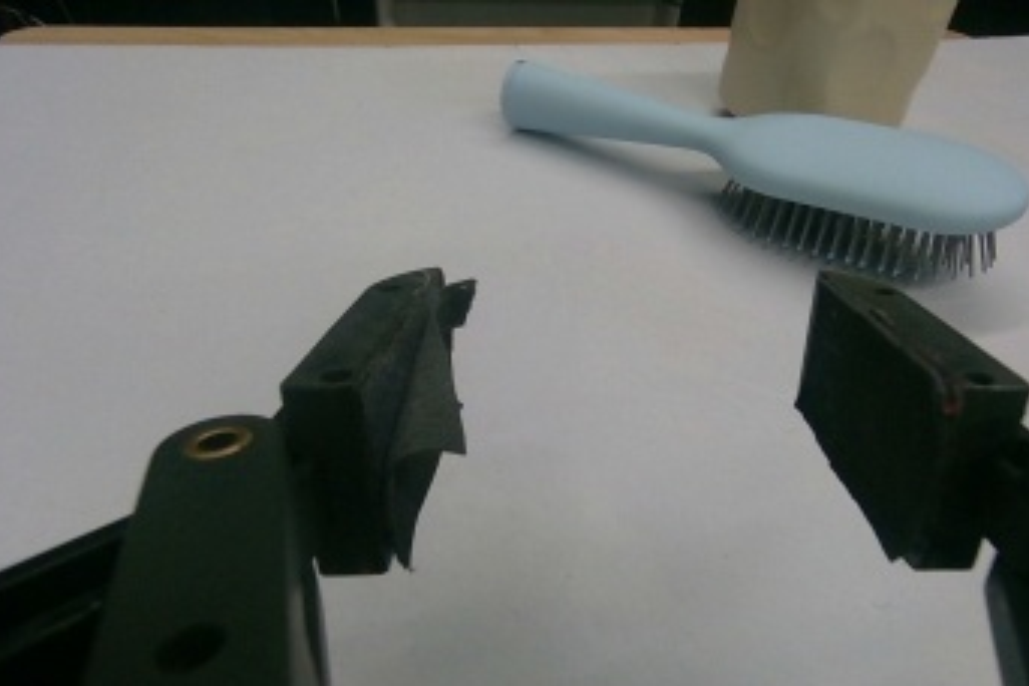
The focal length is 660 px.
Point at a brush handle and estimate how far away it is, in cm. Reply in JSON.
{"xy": [561, 103], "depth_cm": 29.7}
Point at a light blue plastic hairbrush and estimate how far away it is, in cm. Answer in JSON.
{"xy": [886, 200], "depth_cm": 23.6}
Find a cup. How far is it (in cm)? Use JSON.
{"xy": [828, 55], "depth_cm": 29.5}
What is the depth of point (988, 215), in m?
0.23
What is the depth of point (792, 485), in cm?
17.7
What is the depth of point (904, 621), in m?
0.15
